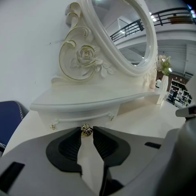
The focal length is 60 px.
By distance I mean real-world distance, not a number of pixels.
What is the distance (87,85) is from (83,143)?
0.566ft

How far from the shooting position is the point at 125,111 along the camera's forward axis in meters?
0.234

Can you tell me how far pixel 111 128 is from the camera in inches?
6.07

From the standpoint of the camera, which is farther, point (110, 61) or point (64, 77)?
point (110, 61)

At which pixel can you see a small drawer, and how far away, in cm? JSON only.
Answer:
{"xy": [75, 117], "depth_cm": 9.6}

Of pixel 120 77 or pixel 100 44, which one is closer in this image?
pixel 100 44

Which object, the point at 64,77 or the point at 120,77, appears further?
the point at 120,77

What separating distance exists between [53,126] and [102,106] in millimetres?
99

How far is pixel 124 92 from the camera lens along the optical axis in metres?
0.153

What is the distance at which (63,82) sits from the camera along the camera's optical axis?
0.166m

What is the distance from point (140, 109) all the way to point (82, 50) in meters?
0.323

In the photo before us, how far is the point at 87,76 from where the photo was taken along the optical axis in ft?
0.619

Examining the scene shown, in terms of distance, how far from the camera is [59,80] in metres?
0.158

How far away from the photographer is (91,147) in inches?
4.06

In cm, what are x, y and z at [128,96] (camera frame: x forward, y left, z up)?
(12.9, -6.8, 0.3)

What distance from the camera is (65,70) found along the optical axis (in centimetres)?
15.3

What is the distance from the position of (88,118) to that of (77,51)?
0.619ft

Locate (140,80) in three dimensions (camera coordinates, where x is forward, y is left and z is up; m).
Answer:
(0.325, -0.252, 0.101)
